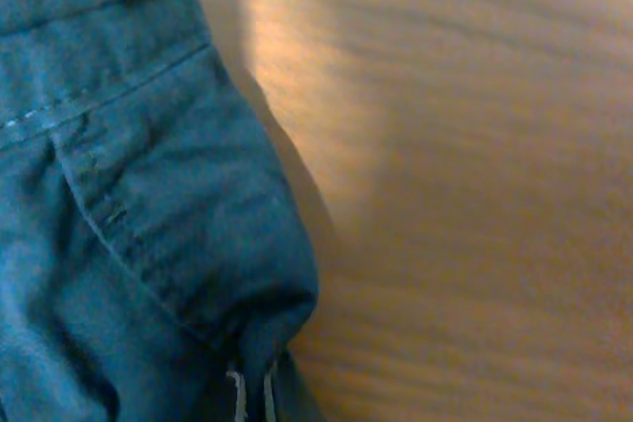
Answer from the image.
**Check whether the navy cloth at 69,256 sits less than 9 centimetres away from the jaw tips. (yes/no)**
Yes

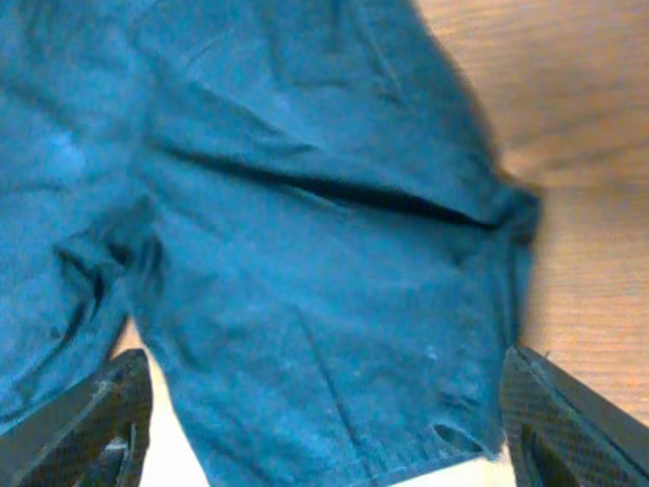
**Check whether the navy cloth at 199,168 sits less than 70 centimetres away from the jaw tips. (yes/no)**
Yes

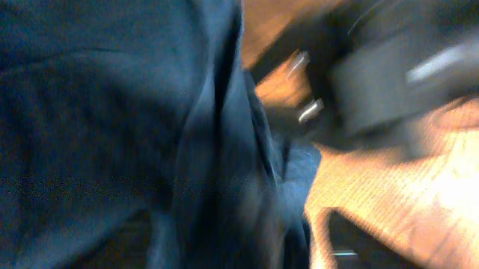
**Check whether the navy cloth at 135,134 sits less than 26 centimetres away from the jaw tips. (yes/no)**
Yes

